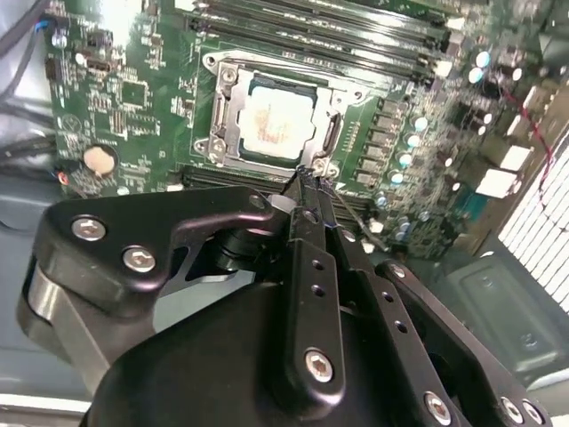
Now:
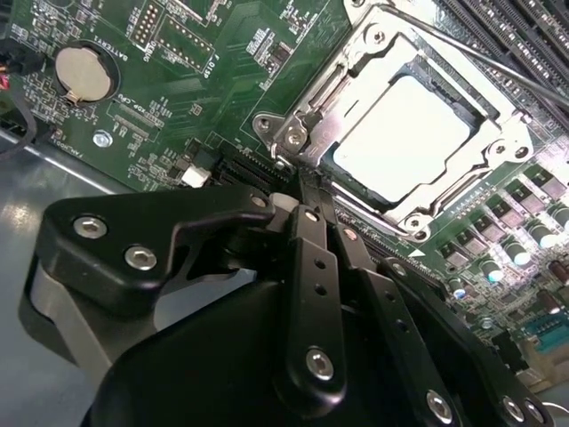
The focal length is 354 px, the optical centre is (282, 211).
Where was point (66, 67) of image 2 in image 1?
[89, 160]
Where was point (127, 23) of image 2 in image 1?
[109, 126]
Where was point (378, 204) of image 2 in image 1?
[288, 163]
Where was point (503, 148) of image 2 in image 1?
[340, 98]
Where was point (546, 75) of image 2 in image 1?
[339, 48]
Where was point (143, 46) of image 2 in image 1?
[121, 133]
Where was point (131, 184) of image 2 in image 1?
hidden
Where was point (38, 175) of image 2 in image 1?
hidden
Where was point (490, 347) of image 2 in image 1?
[441, 233]
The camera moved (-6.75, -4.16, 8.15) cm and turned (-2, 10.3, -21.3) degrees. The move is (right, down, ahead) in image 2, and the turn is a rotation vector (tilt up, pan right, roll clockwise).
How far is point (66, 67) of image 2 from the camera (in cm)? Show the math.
Same point in image 1: (89, 160)
Lens distortion: small
Without the rotation = (89, 160) rotated by (2, -10.3, 21.3) degrees = (36, 52)
Shift in x = 36 − 66 = -30 px
Pixels from centre = 36 − 282 = -246 px
Depth = (focal length × move right − pixels from centre × move ahead) / shift = (354 × (-6.75) − (-246) × 8.15) / (-30) = (-2389.5 − (-2004.9)) / (-30) = -384.6 / (-30) = 12.8 cm
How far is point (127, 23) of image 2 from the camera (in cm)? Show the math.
Same point in image 1: (109, 126)
Lens distortion: small
Without the rotation = (109, 126) rotated by (2, -10.3, 21.3) degrees = (73, 27)
Shift in x = 73 − 127 = -54 px
Pixels from centre = 73 − 282 = -209 px
Depth = (focal length × move right − pixels from centre × move ahead) / shift = (354 × (-6.75) − (-209) × 8.15) / (-54) = (-2389.5 − (-1703.35)) / (-54) = -686.15 / (-54) = 12.7 cm
